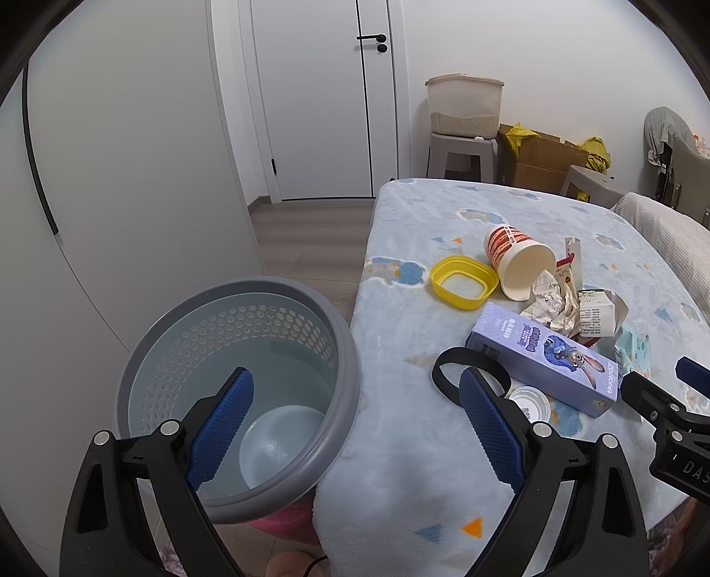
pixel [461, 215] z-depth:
16.8 in
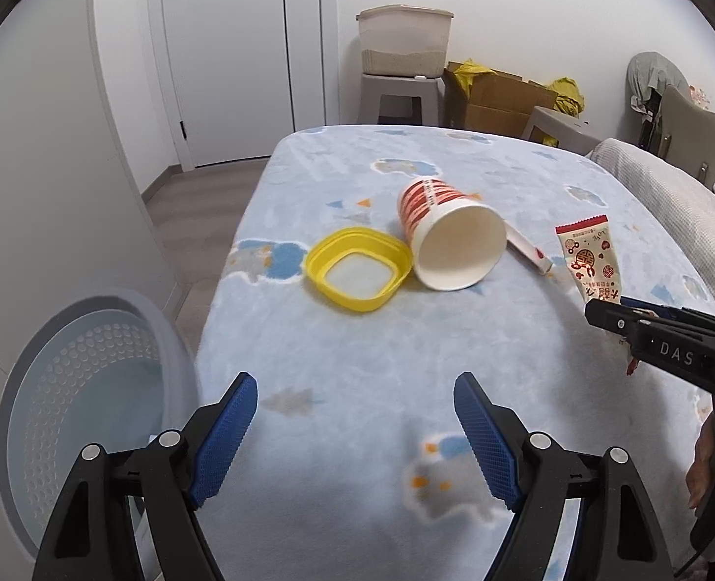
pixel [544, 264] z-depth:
9.1 in
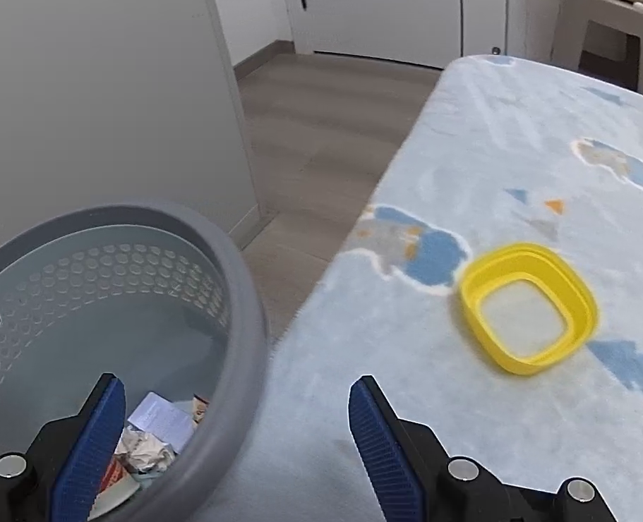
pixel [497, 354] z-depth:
7.7 in
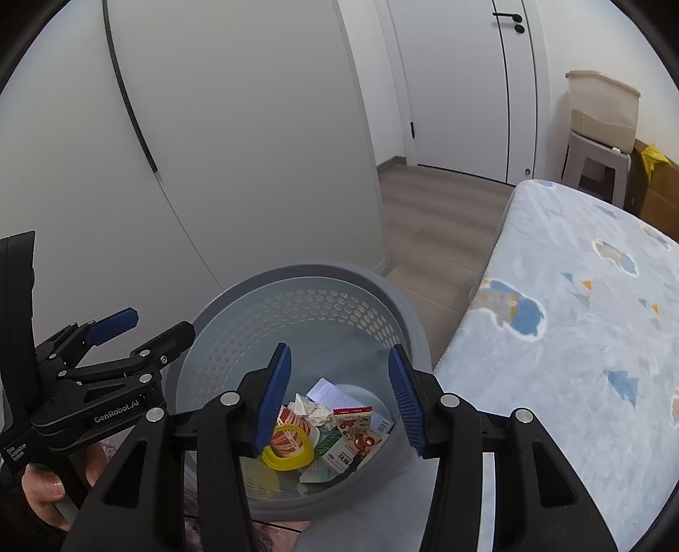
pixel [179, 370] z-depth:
9.3 in
